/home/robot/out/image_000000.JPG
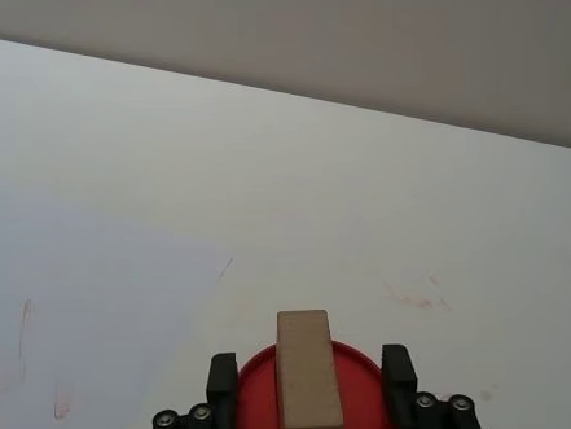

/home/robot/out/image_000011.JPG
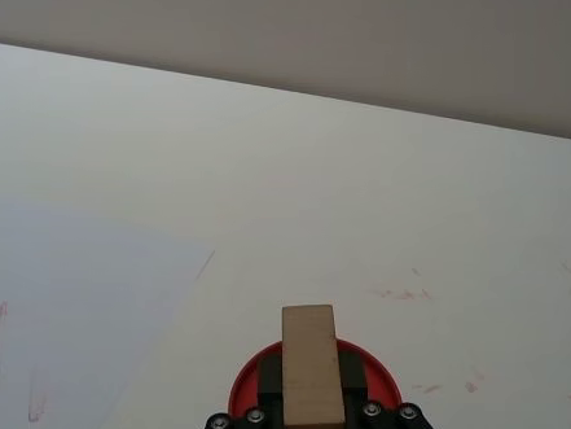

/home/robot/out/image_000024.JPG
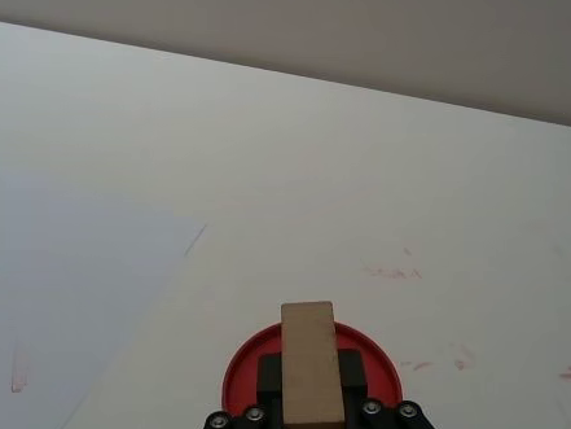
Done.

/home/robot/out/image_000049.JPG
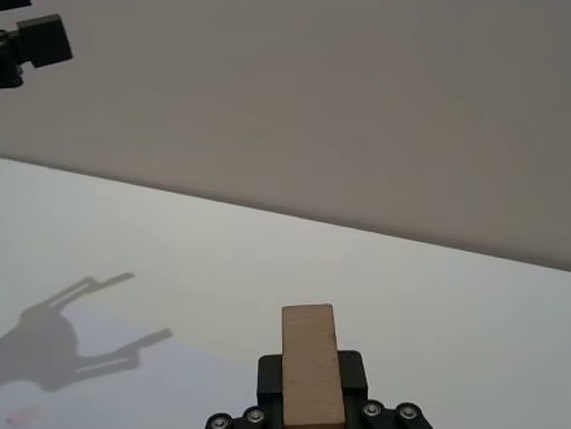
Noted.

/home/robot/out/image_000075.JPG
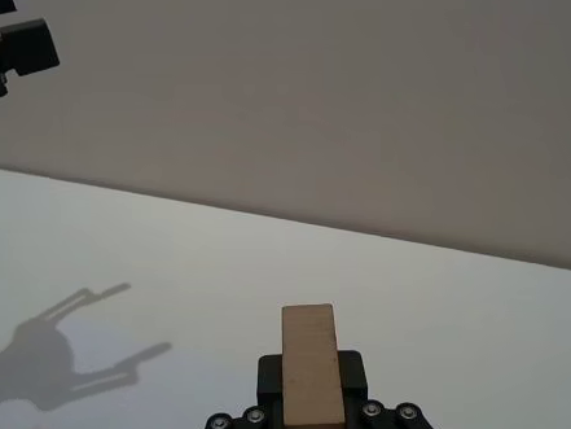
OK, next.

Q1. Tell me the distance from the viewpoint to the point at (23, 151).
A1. The range from the camera to the point at (23, 151) is 0.645 m.

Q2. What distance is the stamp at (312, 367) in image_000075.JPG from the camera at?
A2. The depth of the stamp at (312, 367) in image_000075.JPG is 0.152 m.

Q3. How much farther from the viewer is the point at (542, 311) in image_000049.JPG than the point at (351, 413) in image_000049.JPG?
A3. Compared with the point at (351, 413) in image_000049.JPG, the point at (542, 311) in image_000049.JPG is farther from the lens by 0.204 m.

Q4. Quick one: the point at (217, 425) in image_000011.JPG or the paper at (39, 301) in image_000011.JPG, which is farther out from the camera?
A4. Ranking the paper at (39, 301) in image_000011.JPG and the point at (217, 425) in image_000011.JPG by depth, the farther comes out as the paper at (39, 301) in image_000011.JPG.

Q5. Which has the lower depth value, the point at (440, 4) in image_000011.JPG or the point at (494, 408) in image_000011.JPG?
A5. When the point at (440, 4) in image_000011.JPG and the point at (494, 408) in image_000011.JPG are compared by distance to the camera, the closer is the point at (494, 408) in image_000011.JPG.

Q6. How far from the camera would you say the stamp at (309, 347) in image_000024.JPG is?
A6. The range from the camera to the stamp at (309, 347) in image_000024.JPG is 0.157 m.

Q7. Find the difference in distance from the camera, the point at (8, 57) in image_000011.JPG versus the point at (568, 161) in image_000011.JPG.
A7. The point at (8, 57) in image_000011.JPG is more remote from the camera than the point at (568, 161) in image_000011.JPG by 0.121 m.

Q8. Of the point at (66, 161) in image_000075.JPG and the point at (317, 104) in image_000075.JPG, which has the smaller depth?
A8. Looking at the point at (66, 161) in image_000075.JPG and the point at (317, 104) in image_000075.JPG, what sits nearer the lens is the point at (317, 104) in image_000075.JPG.

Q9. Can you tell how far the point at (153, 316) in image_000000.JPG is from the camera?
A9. The point at (153, 316) in image_000000.JPG appears at a camera distance of 0.244 m.

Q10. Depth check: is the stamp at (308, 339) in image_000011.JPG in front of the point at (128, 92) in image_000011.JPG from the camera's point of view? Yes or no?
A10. yes

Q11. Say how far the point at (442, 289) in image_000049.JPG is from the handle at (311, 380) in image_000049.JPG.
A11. distance from the point at (442, 289) in image_000049.JPG to the handle at (311, 380) in image_000049.JPG is roughly 0.255 m

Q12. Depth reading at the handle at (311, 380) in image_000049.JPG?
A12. The depth of the handle at (311, 380) in image_000049.JPG is 0.149 m.

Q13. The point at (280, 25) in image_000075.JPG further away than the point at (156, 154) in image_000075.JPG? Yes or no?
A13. no

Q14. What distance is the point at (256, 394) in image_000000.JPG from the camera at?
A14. The point at (256, 394) in image_000000.JPG appears at a camera distance of 0.171 m.

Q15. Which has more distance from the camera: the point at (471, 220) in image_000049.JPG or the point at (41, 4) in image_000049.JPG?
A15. In terms of distance to the camera, between the point at (41, 4) in image_000049.JPG and the point at (471, 220) in image_000049.JPG the larger belongs to the point at (41, 4) in image_000049.JPG.

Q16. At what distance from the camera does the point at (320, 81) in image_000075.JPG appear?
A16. The distance from the camera to the point at (320, 81) in image_000075.JPG comes out to 0.420 m.

